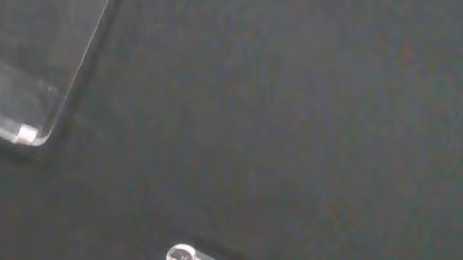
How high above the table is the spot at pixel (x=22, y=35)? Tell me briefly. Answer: Its height is 0.0cm.
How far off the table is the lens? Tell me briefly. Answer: It's 30.4cm up.
